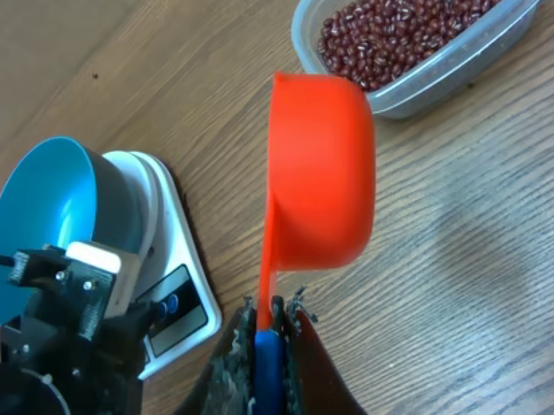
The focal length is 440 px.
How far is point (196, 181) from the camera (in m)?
0.425
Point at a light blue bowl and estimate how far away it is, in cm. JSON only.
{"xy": [66, 202], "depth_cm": 44.2}
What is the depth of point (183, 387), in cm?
37.0
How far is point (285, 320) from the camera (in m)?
0.085
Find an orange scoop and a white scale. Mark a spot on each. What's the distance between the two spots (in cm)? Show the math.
Orange scoop: pixel (319, 211), depth ≈ 9.6 cm
White scale: pixel (173, 286), depth ≈ 37.6 cm
Offset across the image ≈ 13.7 cm
Depth offset = 37.6 - 9.6 = 28.0 cm
Total distance = sqrt(offset across the image^2 + depth offset^2) = sqrt(13.7^2 + 28.0^2) = 31.2 cm
